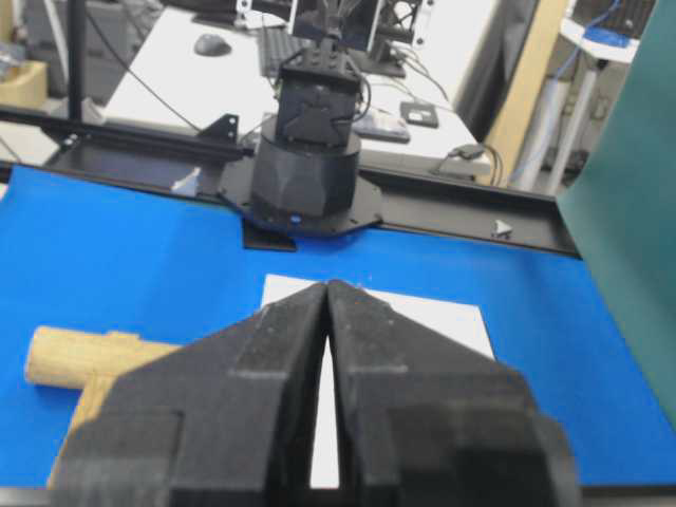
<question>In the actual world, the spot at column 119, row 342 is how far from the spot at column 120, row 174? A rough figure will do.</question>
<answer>40 centimeters.</answer>
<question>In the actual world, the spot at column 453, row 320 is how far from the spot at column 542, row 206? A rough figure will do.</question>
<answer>39 centimeters.</answer>
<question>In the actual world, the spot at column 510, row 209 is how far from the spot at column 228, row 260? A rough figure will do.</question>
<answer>46 centimeters.</answer>
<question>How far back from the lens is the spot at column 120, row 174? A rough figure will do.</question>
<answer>87 centimeters.</answer>
